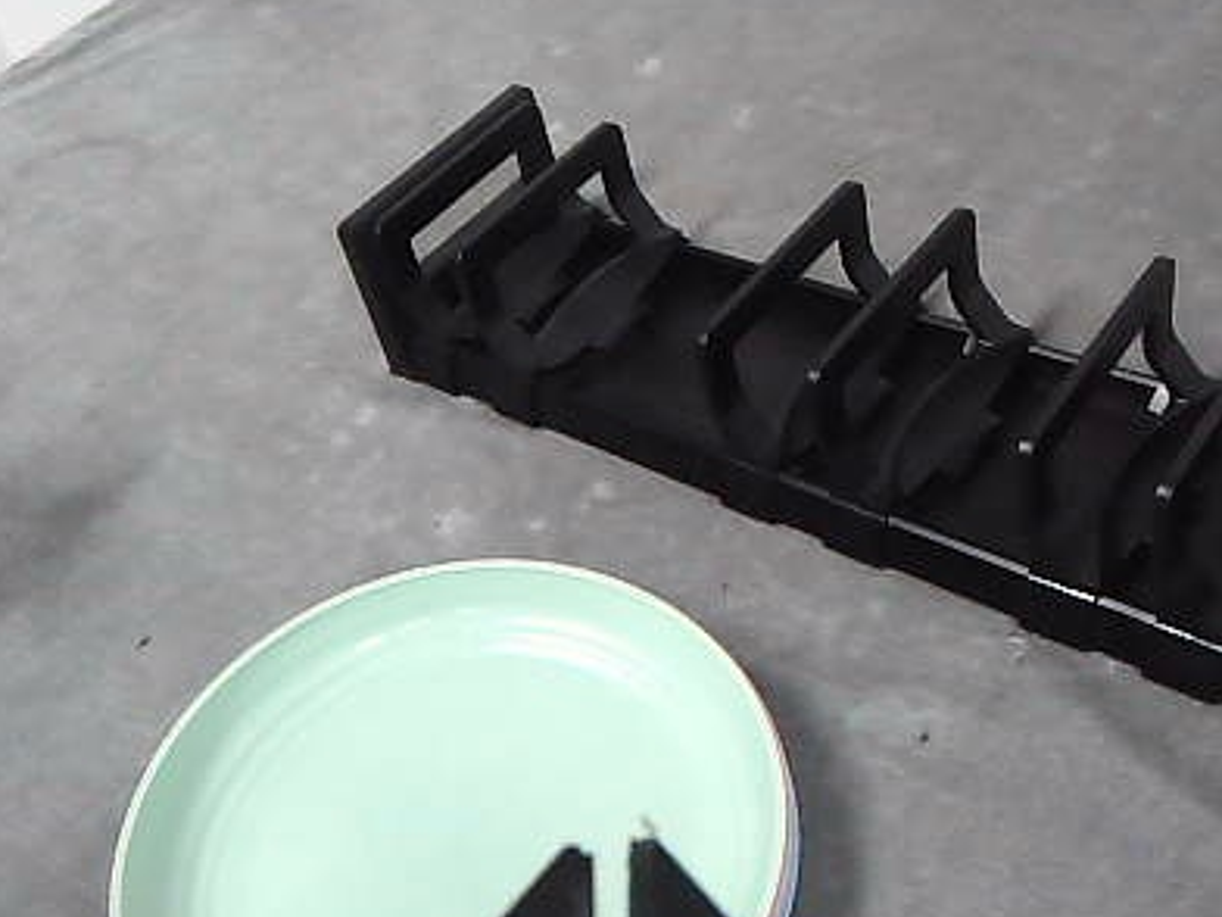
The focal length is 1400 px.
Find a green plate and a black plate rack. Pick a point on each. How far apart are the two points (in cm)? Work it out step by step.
Green plate: at (388, 762), depth ≈ 47.0 cm
Black plate rack: at (1164, 519), depth ≈ 40.7 cm
Difference across the image ≈ 24.7 cm
Depth difference = 47.0 - 40.7 = 6.3 cm
Total distance = √(difference across the image² + depth difference²) = √(24.7² + 6.3²) = 25.5 cm
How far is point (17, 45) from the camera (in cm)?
162.3
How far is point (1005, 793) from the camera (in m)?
0.433
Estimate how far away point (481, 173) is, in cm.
61.5
